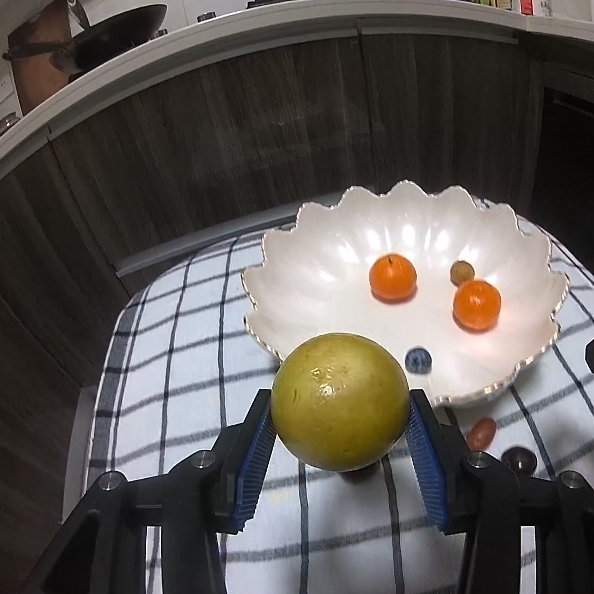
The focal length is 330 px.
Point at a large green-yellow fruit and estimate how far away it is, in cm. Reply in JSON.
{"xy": [339, 405], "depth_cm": 9.0}
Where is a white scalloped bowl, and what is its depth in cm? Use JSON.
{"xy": [309, 286], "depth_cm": 34.2}
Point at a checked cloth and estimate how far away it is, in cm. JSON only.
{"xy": [333, 562], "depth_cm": 17.2}
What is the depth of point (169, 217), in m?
0.562
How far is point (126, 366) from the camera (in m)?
0.308
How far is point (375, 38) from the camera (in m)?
0.421
